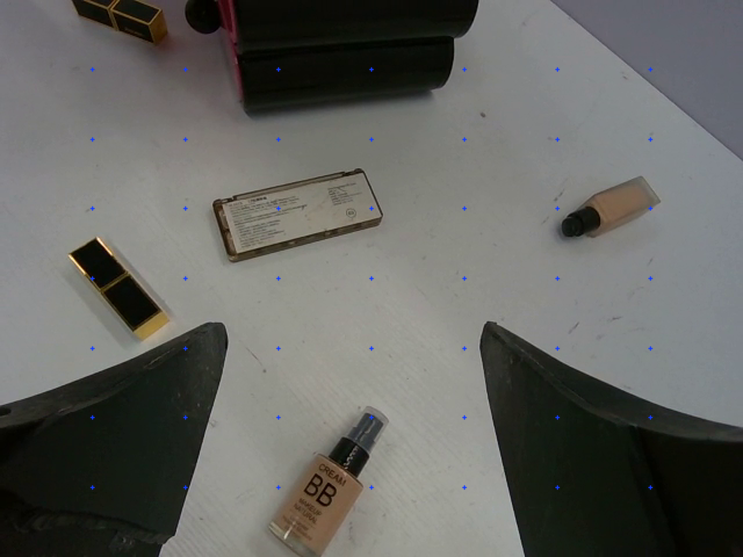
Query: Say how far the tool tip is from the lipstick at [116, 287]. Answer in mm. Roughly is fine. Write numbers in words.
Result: Two hundred twenty-eight millimetres
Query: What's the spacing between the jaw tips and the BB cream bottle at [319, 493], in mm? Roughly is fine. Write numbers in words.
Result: One hundred sixty-two millimetres
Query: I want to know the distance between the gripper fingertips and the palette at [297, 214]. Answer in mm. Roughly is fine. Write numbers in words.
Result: Two hundred thirty-two millimetres
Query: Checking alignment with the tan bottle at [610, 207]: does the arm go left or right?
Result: Right
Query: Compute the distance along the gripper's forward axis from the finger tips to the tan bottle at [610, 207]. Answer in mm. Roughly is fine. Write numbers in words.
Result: Two hundred twenty-eight millimetres
